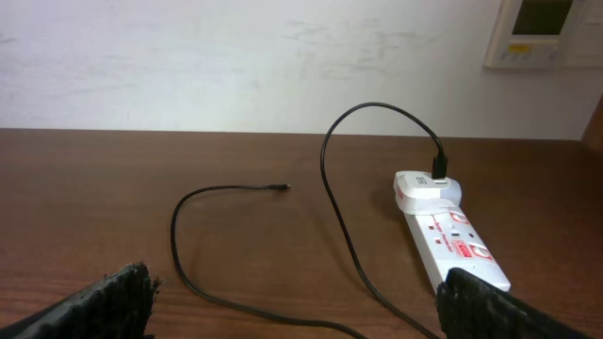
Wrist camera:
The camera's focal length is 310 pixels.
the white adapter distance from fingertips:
274mm
